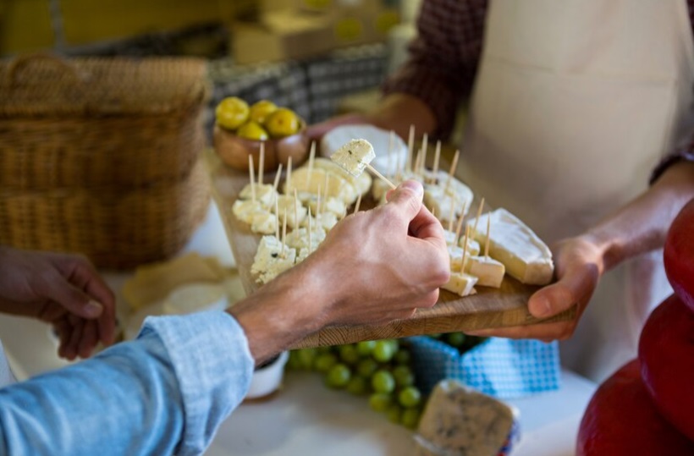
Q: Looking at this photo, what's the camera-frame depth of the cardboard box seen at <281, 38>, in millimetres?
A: around 2257 millimetres
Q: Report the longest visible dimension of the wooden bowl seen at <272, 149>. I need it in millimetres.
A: around 109 millimetres
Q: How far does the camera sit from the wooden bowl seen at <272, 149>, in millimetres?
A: around 1208 millimetres
